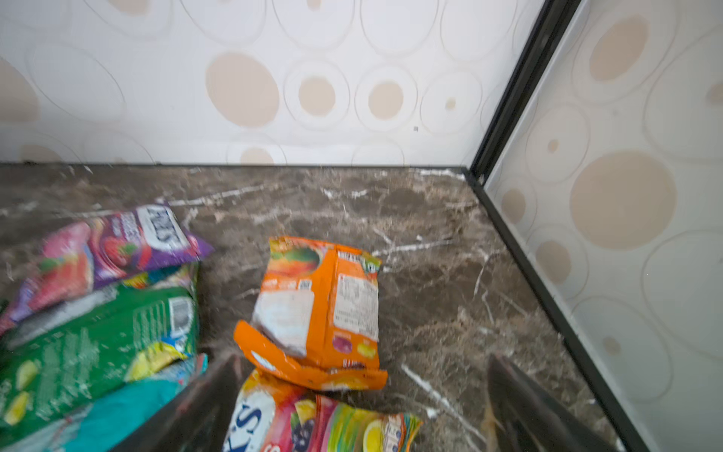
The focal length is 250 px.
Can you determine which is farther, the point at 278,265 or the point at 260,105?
the point at 260,105

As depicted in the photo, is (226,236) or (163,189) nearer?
(226,236)

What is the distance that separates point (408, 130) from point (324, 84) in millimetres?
162

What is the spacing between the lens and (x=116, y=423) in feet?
0.561

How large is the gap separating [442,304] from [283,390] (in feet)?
0.592

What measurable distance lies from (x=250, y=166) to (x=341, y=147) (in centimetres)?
16.1

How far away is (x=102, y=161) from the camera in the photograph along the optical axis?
42.8 centimetres

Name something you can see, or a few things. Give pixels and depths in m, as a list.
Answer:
- orange packet (320, 309): 0.225 m

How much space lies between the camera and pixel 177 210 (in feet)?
1.137

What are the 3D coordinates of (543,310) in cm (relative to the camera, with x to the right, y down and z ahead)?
(21.9, 9.7, 30.4)

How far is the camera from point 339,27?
1.122ft

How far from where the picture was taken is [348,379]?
20.6cm

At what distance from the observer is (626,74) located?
27.7cm

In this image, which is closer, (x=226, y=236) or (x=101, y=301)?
(x=101, y=301)

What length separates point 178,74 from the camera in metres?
0.362

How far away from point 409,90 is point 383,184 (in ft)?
0.478

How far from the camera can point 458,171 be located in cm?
46.4

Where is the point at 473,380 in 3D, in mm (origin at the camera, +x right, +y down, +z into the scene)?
(105, 138, 238)
